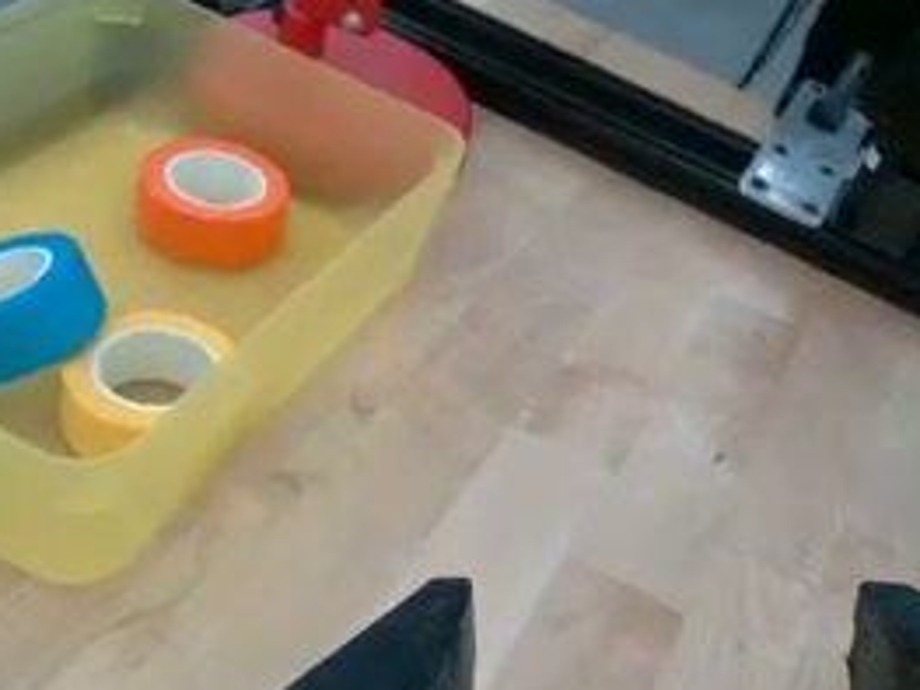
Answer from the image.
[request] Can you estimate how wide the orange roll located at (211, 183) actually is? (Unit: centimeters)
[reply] 6.0 cm
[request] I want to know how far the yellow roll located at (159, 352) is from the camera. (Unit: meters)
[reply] 0.407 m
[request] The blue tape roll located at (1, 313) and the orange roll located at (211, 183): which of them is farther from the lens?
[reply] the orange roll
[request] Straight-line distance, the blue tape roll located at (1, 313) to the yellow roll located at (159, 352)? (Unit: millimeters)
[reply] 56 mm
